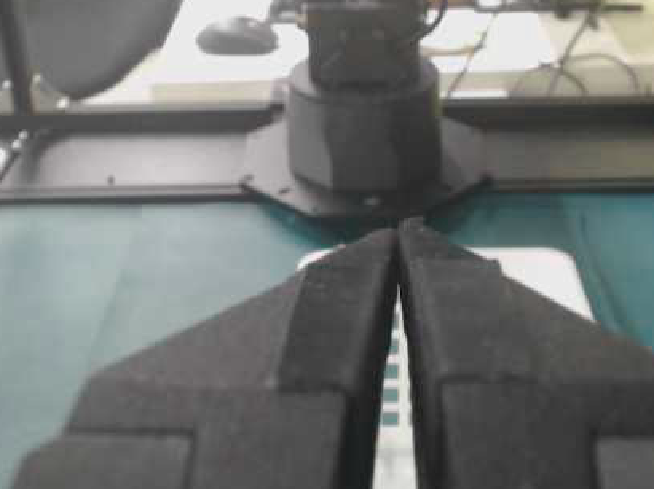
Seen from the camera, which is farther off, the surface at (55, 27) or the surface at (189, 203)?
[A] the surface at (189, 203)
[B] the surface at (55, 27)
[B]
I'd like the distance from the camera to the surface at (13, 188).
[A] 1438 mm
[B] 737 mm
[B]
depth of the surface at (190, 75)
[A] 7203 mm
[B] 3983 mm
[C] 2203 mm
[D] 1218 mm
[D]
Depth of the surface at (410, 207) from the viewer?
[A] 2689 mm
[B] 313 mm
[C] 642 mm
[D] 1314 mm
[C]
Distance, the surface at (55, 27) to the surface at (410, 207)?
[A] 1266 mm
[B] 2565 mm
[A]
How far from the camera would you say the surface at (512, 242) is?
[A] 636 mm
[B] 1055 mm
[A]
